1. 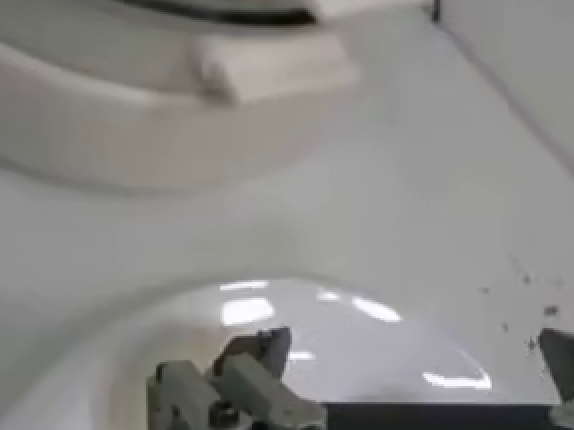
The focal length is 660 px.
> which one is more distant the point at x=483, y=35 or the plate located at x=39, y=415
the point at x=483, y=35
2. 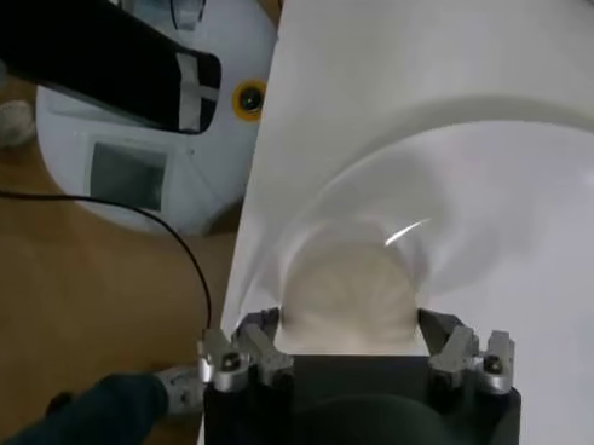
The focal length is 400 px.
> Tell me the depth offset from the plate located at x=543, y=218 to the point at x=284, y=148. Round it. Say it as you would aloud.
five centimetres
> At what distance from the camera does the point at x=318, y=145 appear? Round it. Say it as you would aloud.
twenty-six centimetres
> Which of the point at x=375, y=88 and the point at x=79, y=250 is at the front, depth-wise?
the point at x=375, y=88
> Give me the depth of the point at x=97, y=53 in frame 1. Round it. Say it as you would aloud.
thirty-three centimetres
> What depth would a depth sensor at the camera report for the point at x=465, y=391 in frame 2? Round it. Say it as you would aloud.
fourteen centimetres
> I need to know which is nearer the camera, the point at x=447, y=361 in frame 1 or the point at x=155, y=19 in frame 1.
the point at x=155, y=19 in frame 1
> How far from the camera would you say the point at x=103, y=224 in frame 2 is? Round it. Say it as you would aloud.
one hundred fifteen centimetres
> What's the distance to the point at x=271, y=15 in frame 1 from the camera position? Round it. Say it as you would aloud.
thirty-one centimetres
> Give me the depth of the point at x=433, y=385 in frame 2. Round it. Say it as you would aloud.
fifteen centimetres
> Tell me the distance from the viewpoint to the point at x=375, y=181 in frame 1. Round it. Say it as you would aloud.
forty-eight centimetres
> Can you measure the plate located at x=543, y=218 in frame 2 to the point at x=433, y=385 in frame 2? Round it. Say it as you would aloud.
fourteen centimetres
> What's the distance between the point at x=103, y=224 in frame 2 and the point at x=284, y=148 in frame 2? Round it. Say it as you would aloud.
one hundred three centimetres
